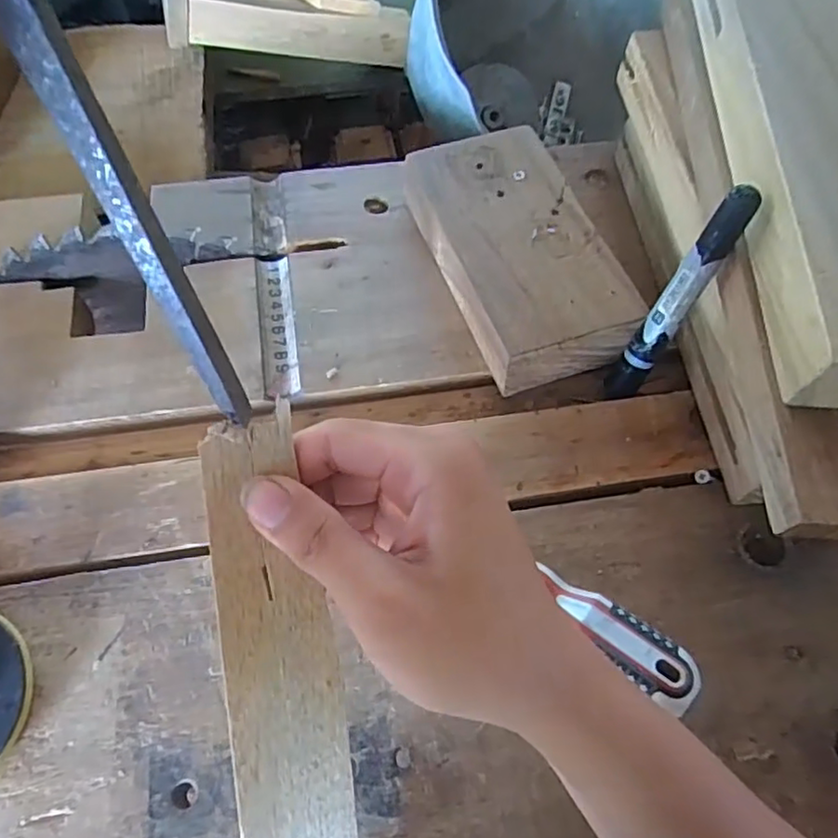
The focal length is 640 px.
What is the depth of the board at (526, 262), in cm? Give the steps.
Endpoints: (466, 138), (583, 372)
Real span ≈ 16.7 cm
Span in the image = √((583 − 466)² + (372 − 138)²) = 262 px
Depth = focal length × real span ÷ span in the image = 640 × 16.7 ÷ 262 = 40.8 cm
